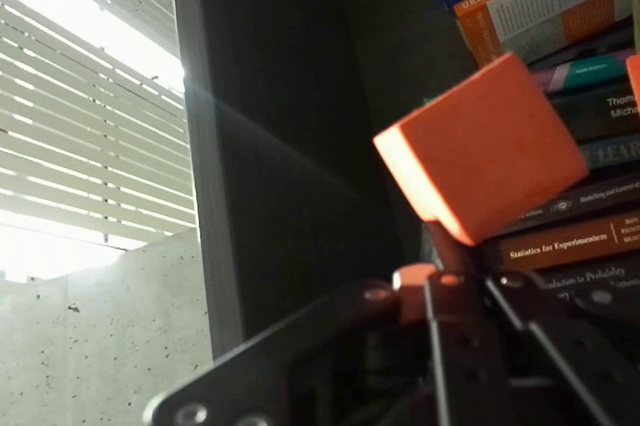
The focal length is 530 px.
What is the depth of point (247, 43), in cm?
42.6
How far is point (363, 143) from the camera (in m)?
0.63
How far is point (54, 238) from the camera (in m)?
3.39
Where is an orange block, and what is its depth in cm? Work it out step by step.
Position in the image: (482, 156)
Edge pixels: (410, 201), (553, 110)
Size in the image = sqrt((553 - 410)^2 + (201 - 110)^2) = 169 px
Physical size: about 5.0 cm
Distance = focal length * physical size / size in the image = 530 * 5.0 / 169 = 15.7 cm
